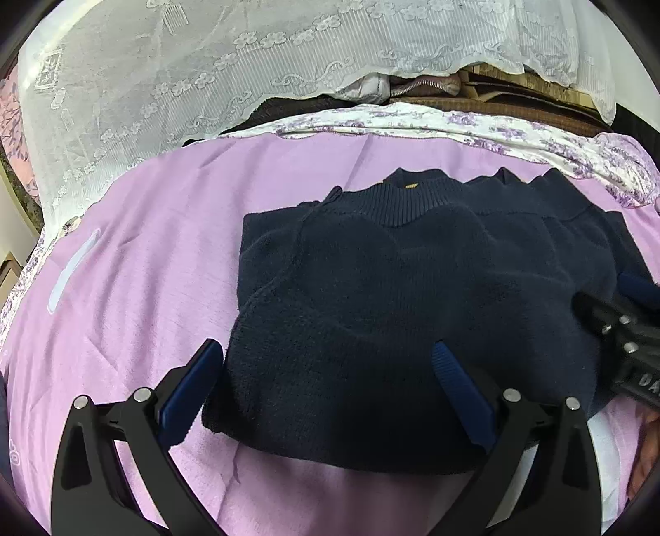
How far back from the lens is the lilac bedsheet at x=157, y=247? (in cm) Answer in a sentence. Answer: The depth is 22 cm.
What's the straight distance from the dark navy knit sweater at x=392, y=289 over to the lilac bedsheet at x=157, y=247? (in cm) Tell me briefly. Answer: About 23 cm, straight-line.
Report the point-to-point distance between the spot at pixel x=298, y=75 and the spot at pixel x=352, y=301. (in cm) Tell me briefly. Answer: Roughly 50 cm in a straight line.
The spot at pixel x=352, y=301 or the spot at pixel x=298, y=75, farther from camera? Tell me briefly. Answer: The spot at pixel x=298, y=75.
